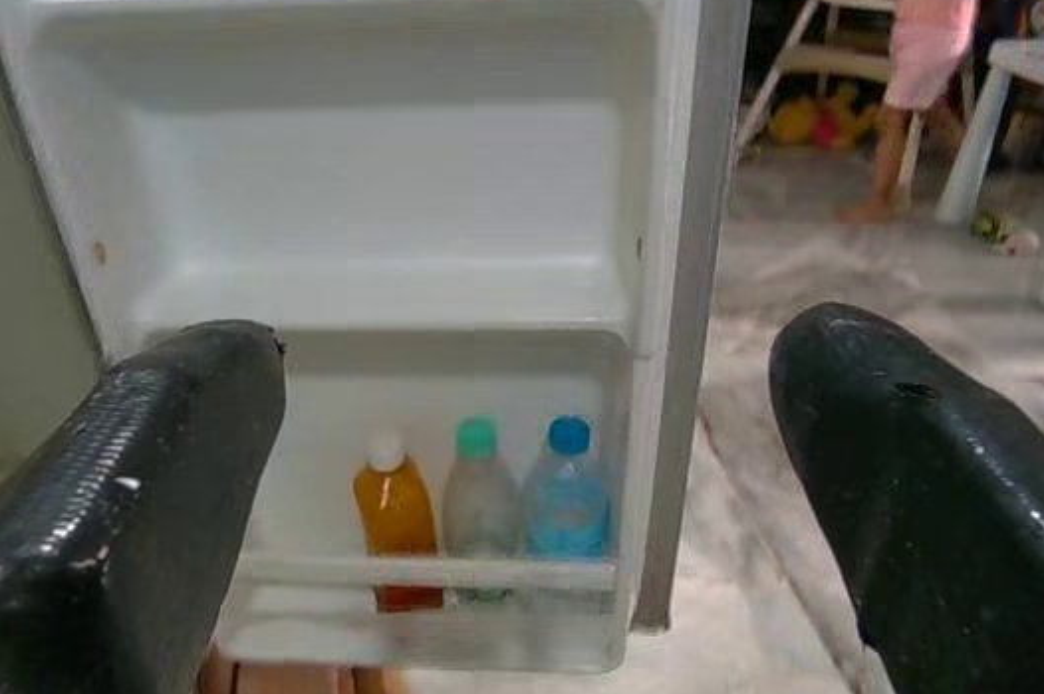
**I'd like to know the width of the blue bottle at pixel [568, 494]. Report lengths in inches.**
2.3 in.

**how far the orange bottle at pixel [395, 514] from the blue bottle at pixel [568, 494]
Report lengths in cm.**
13.4 cm.

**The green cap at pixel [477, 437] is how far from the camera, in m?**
0.591 m.

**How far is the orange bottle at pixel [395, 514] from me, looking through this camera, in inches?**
24.5 in.

